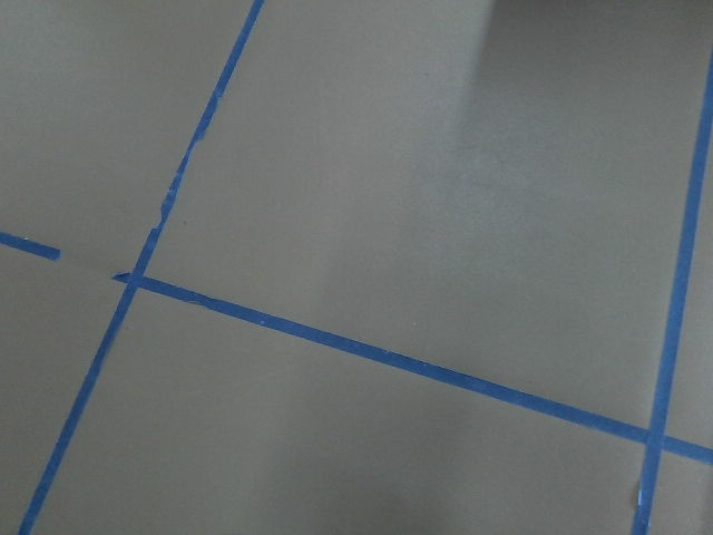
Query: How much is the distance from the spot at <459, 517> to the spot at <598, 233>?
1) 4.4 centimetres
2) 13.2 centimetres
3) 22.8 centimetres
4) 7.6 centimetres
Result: 3
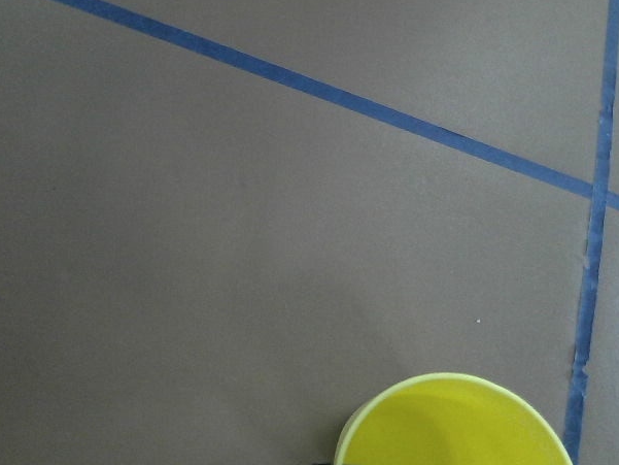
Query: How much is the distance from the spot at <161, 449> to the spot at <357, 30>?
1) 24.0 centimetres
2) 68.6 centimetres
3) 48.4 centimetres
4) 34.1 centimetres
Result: 1
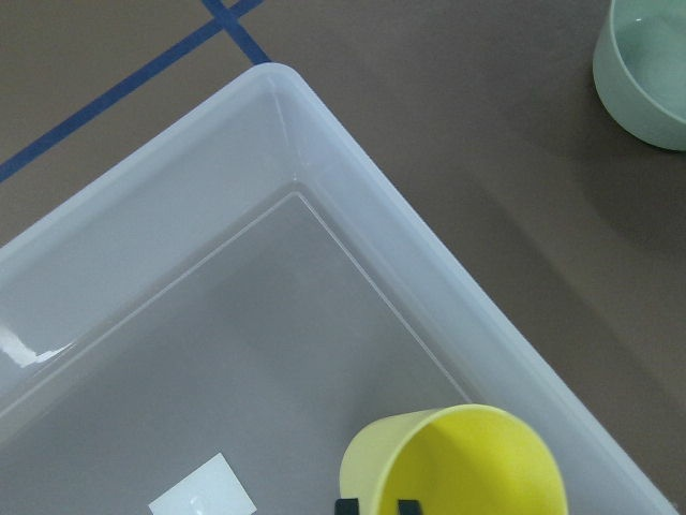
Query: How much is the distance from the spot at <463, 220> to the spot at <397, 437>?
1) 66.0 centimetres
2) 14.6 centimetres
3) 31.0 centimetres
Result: 2
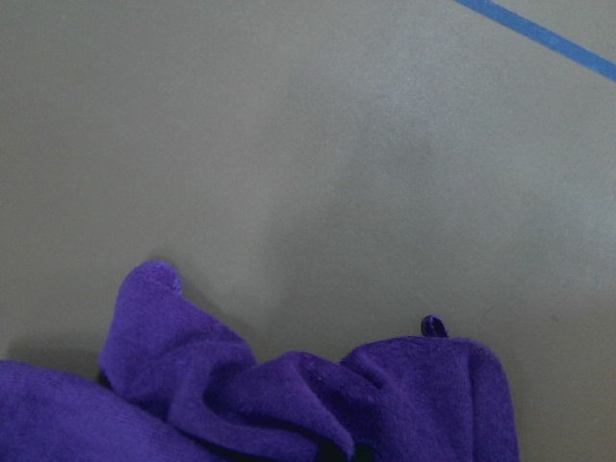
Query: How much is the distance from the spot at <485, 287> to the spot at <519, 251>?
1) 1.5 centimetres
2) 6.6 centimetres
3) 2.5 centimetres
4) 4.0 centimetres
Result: 3
